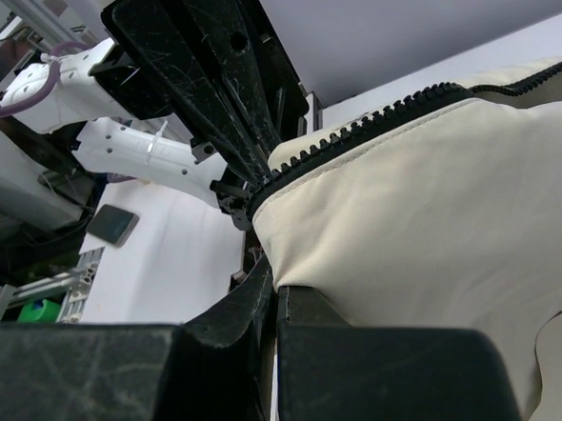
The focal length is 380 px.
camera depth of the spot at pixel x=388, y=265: 10.7 centimetres
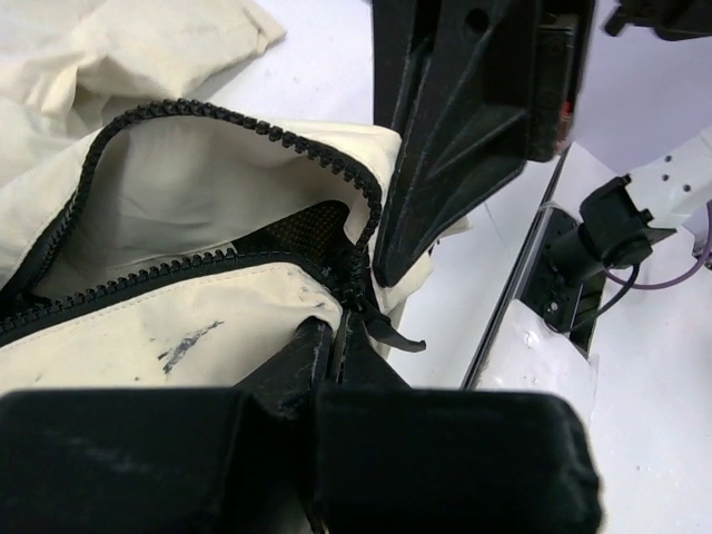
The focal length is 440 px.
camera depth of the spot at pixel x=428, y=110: 13.1 centimetres
